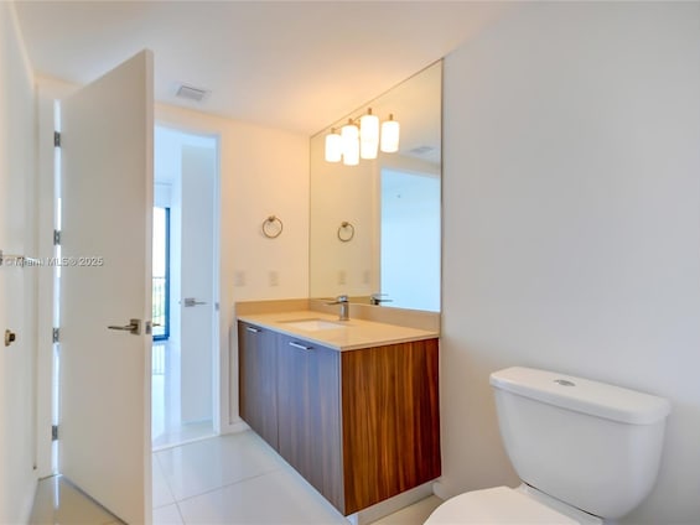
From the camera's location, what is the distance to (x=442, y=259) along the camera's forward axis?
74.0 inches

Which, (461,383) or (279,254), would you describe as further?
(279,254)

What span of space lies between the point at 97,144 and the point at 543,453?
2.28 meters

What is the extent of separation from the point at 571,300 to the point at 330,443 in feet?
3.85

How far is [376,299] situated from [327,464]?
3.28 feet

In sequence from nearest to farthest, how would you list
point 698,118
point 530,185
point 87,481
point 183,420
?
point 698,118 < point 530,185 < point 87,481 < point 183,420

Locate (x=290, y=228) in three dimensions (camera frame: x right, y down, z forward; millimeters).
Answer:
(-477, -273, 2879)

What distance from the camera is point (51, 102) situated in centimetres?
198

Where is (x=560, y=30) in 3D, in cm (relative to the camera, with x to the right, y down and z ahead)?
(81, -90, 143)

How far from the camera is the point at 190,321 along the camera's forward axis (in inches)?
111

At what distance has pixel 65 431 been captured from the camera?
1910mm

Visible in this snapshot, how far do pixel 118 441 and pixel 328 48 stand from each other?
6.93 feet

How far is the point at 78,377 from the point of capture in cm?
181

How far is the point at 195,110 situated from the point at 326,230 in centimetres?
124

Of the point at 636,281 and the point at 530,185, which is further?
the point at 530,185

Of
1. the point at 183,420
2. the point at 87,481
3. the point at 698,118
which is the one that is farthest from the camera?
the point at 183,420

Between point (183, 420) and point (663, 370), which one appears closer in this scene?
point (663, 370)

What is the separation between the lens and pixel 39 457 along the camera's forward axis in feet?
6.36

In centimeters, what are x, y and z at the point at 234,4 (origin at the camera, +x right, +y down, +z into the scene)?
(-48, -107, 149)

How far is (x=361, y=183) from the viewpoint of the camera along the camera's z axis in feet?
8.32

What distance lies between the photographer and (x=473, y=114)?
5.73ft

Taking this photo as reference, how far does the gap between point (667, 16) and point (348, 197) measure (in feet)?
5.92

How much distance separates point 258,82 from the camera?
2.11m
